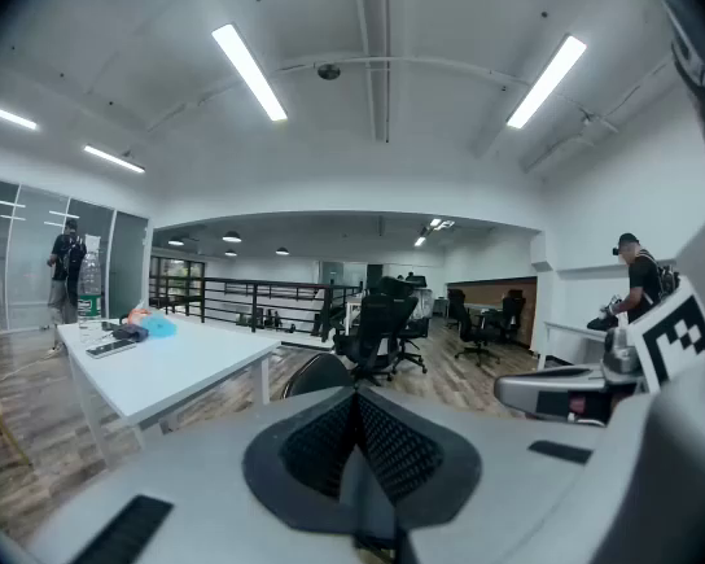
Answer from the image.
The point at <373, 162> sits 9.9 feet from the camera.
Comparing the point at <240, 205> and the point at <364, 248>, the more distant object is the point at <364, 248>.
The z-distance from the camera to the point at <357, 253> is 18.7 feet.
For the point at <452, 370> versus the point at <493, 223>, closer to the camera is the point at <452, 370>.
The distance between the lens and the point at <502, 323> is 10.9 feet.
Measured in 3D, the distance from the point at <452, 370> to the point at <240, 205> is 15.1 feet.
